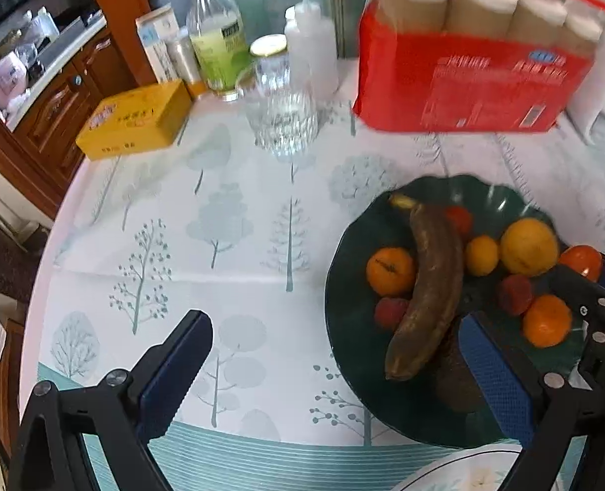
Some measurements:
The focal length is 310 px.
Q: How much distance separates the camera from the spot at pixel [464, 60] (inches)? Tell me briefly.
A: 8.3 inches, roughly.
Q: Find the real distance, not the image one, between the spot at pixel [534, 135] and the spot at pixel [280, 289]. Give it in inches. Tell me briefly.
A: Looks like 14.9 inches.
Q: What distance is the spot at pixel [280, 289] from the camera at (inches)? Tell me briefly.
A: That's 10.6 inches.
Q: In this picture, how far from the camera is the spot at pixel [401, 123] (inches)? Tell me briefly.
A: Somewhere near 12.1 inches.
Q: Could you estimate how far the spot at pixel [148, 339] is from the camera (inches)? Tell me briefly.
A: 10.4 inches, roughly.
